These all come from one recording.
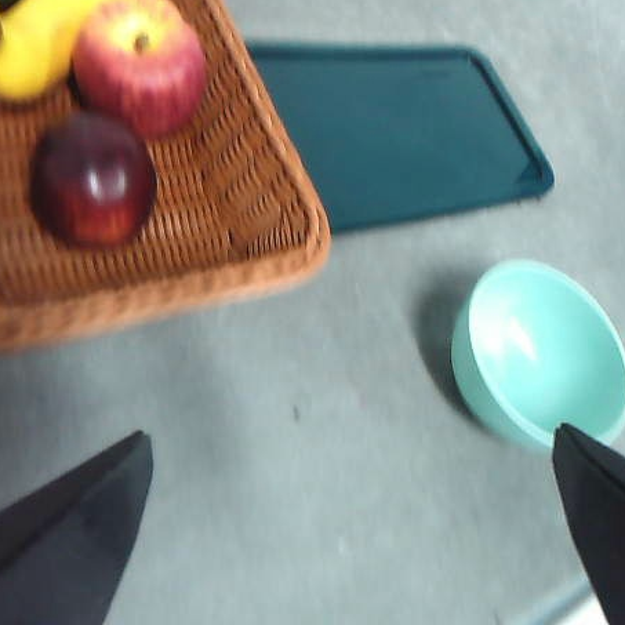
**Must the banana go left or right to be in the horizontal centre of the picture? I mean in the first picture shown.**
Right

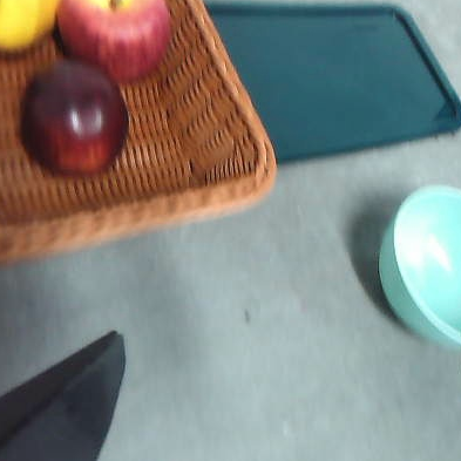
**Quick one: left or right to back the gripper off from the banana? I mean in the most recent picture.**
Right

